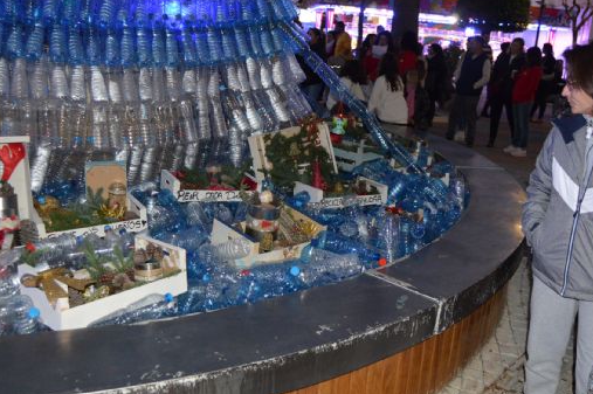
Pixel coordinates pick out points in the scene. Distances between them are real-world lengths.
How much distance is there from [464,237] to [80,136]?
2.56 metres

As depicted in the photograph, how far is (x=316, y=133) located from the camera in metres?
4.63

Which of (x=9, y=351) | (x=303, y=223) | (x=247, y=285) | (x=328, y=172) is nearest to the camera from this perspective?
(x=9, y=351)

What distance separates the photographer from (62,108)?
376cm

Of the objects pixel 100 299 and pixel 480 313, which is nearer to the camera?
pixel 100 299

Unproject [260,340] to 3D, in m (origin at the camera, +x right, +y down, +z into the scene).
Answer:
(-0.13, 0.54, 2.21)

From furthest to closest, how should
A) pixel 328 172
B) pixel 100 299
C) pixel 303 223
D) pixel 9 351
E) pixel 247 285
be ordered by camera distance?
pixel 328 172
pixel 303 223
pixel 247 285
pixel 100 299
pixel 9 351

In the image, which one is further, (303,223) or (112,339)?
(303,223)

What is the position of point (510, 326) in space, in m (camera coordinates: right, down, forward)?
(1.36, 0.82, 3.71)

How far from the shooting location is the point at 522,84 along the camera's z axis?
8.61m

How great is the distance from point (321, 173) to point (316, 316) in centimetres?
208

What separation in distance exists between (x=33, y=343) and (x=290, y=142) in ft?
8.82

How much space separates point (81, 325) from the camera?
7.82 ft

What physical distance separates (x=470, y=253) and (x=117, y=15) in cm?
257

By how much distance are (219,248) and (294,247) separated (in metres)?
0.40

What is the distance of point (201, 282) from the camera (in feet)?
9.52

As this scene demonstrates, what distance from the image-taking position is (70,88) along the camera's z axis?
3.70 metres

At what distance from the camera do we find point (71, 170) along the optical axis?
4083mm

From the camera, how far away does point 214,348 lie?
2.14 m

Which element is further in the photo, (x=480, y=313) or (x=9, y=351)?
(x=480, y=313)

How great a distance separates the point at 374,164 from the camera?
492 centimetres

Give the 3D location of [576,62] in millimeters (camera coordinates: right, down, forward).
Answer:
(1077, -518, 2221)

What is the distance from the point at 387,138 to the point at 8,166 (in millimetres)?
2824
